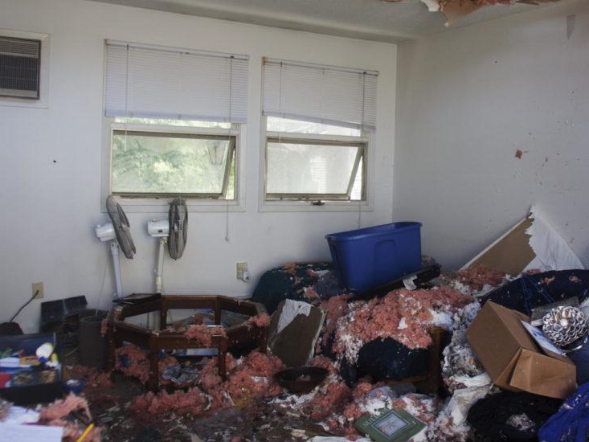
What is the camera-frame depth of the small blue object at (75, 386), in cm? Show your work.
Opposite edges: (64, 385), (83, 385)
Real span across the view: about 7.6 cm
Apparent span = 83 - 64 = 19 px
Focal length: about 500 px
Distance from the camera = focal length * real span / apparent span = 500 * 7.6 / 19 = 200.0 cm
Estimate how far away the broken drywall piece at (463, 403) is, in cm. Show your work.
Opposite edges: (473, 376), (452, 435)
Real span across the view: about 32.5 cm
Apparent span = sqrt((473 - 452)^2 + (435 - 376)^2) = 63 px
Distance from the camera = focal length * real span / apparent span = 500 * 32.5 / 63 = 257.9 cm
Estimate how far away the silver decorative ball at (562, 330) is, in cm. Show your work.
Opposite edges: (541, 327), (588, 327)
Real span across the view: about 23.9 cm
Apparent span = 588 - 541 = 47 px
Distance from the camera = focal length * real span / apparent span = 500 * 23.9 / 47 = 254.3 cm
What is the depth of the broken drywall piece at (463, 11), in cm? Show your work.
Opposite edges: (445, 25), (481, 6)
Real span across the view: about 28.7 cm
Apparent span = sqrt((481 - 445)^2 + (25 - 6)^2) = 41 px
Distance from the camera = focal length * real span / apparent span = 500 * 28.7 / 41 = 350.0 cm
